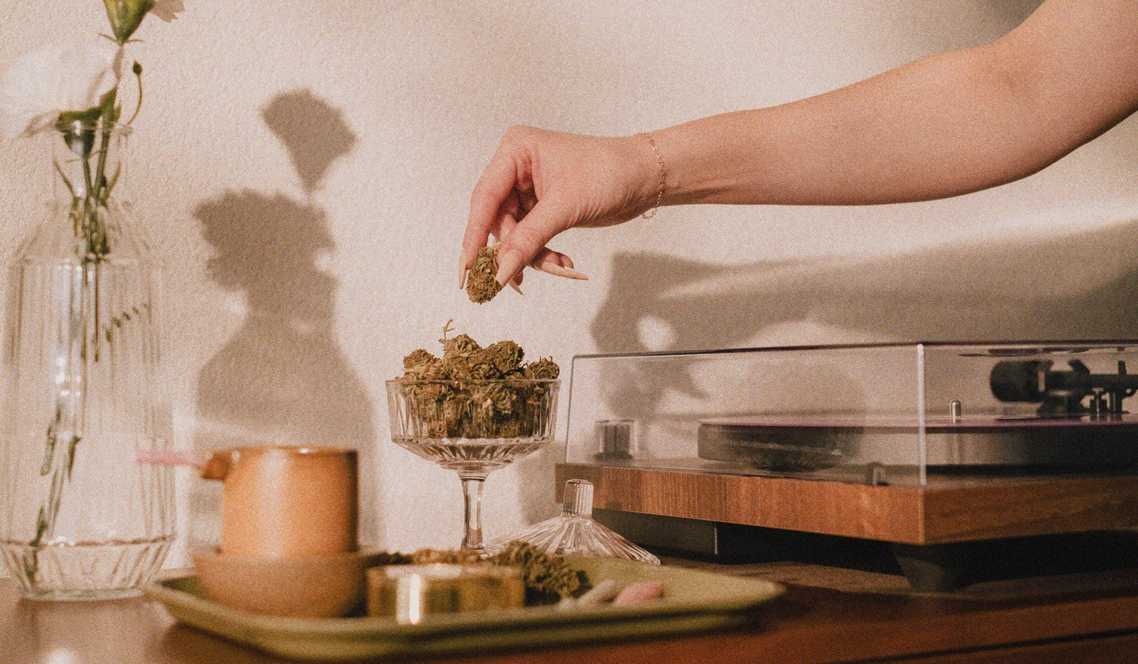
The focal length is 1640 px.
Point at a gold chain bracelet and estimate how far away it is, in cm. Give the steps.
Location: (661, 177)
Opposite edges: (651, 134), (653, 216)
Apparent size = sqrt((653 - 651)^2 + (216 - 134)^2) = 82 px
Real size ≈ 5.6 cm
Depth = focal length * real size / apparent size = 1640 * 5.6 / 82 = 112.0 cm
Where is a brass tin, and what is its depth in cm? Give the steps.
Location: (442, 590)
Opposite edges: (368, 594), (525, 587)
Apparent size = sqrt((525 - 368)^2 + (594 - 587)^2) = 157 px
Real size ≈ 7.3 cm
Depth = focal length * real size / apparent size = 1640 * 7.3 / 157 = 76.3 cm
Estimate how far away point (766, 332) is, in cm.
139.3
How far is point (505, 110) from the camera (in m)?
1.250
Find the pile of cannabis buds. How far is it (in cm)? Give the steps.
Location: (516, 555)
Opposite edges: (386, 555), (589, 582)
Apparent size = sqrt((589 - 386)^2 + (582 - 555)^2) = 205 px
Real size ≈ 10.5 cm
Depth = focal length * real size / apparent size = 1640 * 10.5 / 205 = 84.0 cm
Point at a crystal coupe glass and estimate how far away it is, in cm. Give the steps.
Location: (471, 429)
Opposite edges: (391, 429), (553, 429)
Apparent size = 553 - 391 = 162 px
Real size ≈ 9.6 cm
Depth = focal length * real size / apparent size = 1640 * 9.6 / 162 = 97.2 cm
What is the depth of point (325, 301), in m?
1.158
